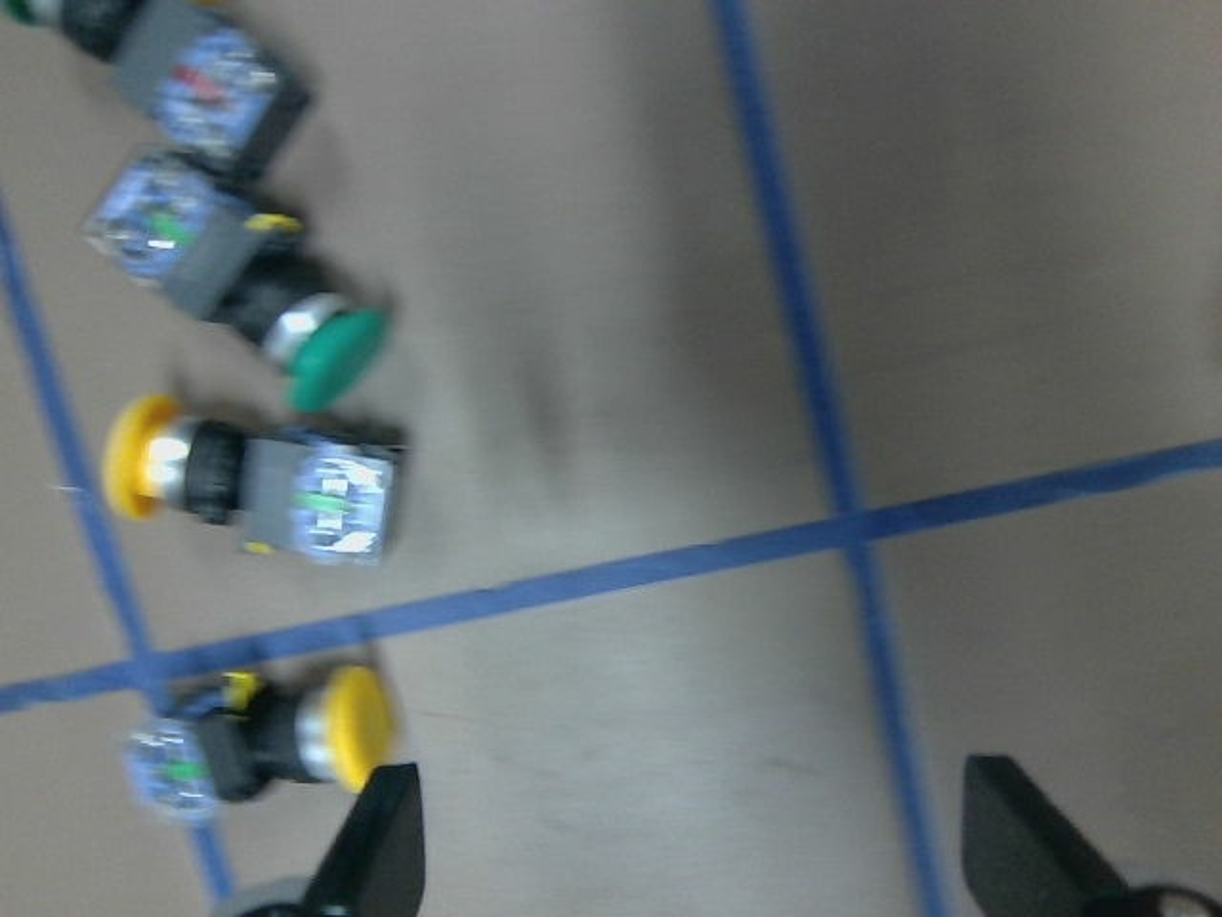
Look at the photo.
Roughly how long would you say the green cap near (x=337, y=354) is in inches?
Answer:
1.4
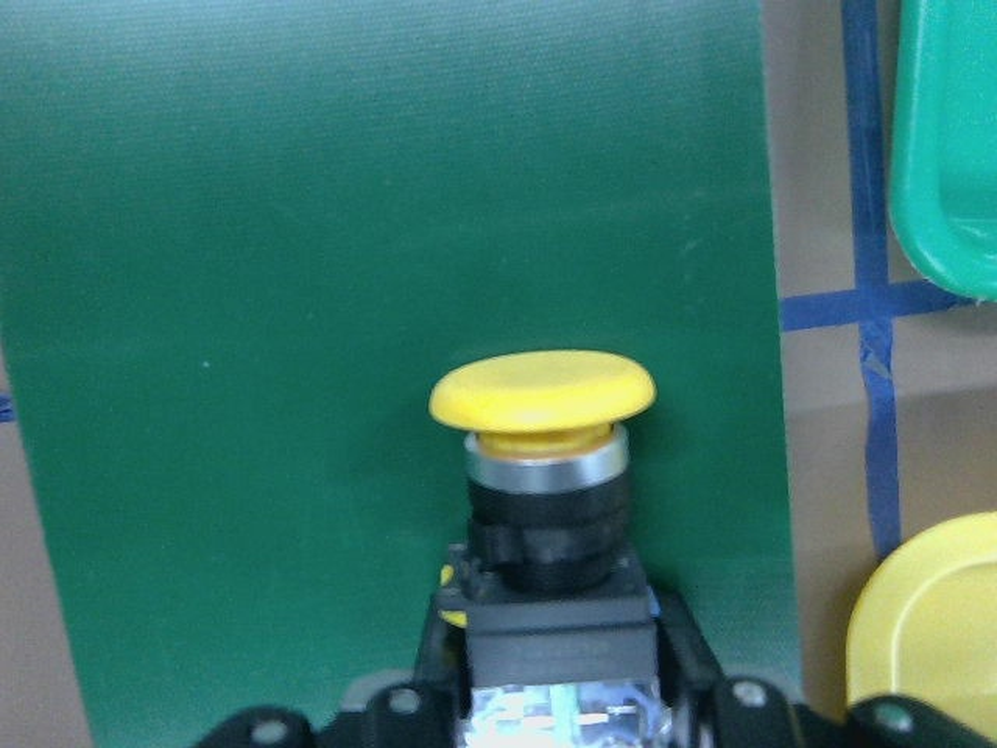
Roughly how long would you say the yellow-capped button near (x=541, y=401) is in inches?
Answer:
1.6
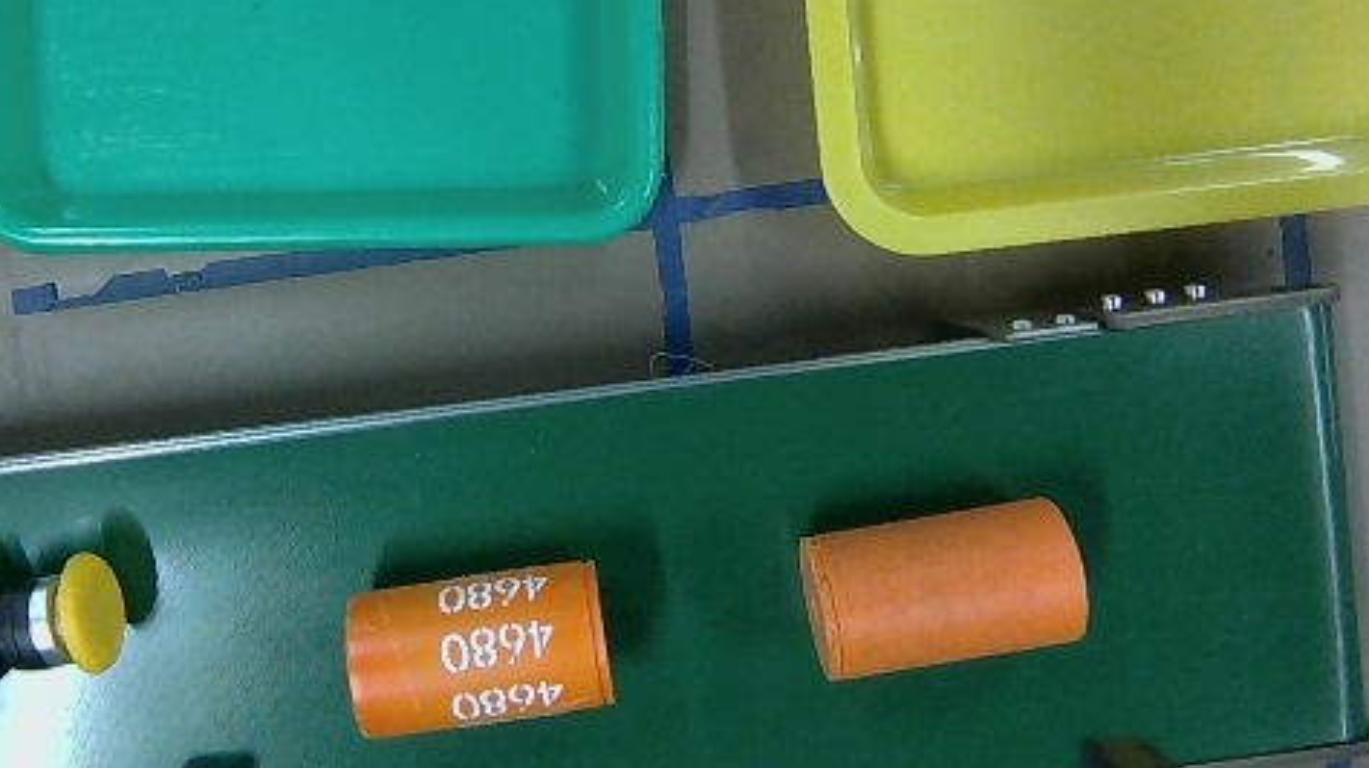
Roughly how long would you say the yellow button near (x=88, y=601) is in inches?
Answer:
1.5
